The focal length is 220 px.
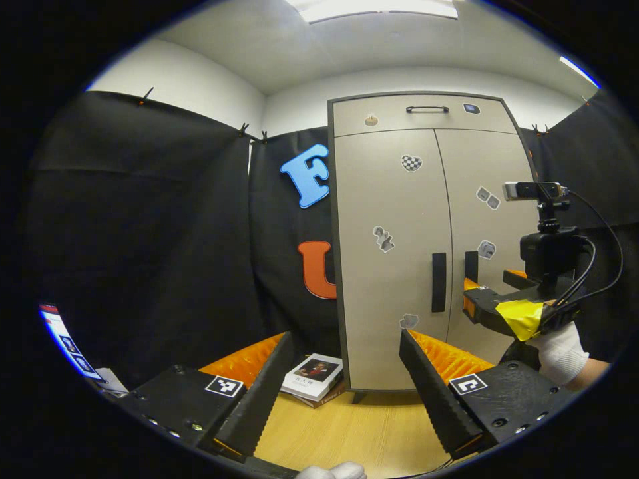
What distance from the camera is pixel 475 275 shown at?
0.353 m

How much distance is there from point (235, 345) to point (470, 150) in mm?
1159

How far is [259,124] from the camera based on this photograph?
1456mm

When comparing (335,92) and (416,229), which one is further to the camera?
(335,92)

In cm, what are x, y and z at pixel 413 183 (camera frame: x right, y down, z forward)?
(19.5, -13.8, 40.6)

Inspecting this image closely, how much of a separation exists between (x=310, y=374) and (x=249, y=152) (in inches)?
46.39

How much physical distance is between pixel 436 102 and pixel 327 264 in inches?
32.38

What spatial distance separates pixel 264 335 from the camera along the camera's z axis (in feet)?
3.115

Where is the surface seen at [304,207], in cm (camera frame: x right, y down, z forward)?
(-7.1, -16.5, 97.5)

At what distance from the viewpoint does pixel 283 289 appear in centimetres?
99.4

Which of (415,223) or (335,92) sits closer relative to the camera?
(415,223)

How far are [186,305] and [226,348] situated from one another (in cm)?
29.0

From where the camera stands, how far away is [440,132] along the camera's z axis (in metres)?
0.379

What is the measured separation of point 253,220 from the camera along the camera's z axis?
101.8 cm

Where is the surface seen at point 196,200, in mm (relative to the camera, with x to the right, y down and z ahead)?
(-507, -178, 755)

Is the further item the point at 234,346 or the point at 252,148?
the point at 252,148

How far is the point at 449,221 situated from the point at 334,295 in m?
0.679

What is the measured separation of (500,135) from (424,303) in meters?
0.513

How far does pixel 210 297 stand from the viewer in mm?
766

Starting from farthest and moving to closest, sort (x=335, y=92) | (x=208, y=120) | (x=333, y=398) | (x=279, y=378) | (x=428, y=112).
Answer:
(x=335, y=92)
(x=208, y=120)
(x=333, y=398)
(x=428, y=112)
(x=279, y=378)

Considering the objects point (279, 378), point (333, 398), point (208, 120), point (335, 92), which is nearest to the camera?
point (279, 378)

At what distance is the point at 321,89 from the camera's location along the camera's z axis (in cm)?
127.5

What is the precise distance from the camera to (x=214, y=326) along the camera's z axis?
2.454ft
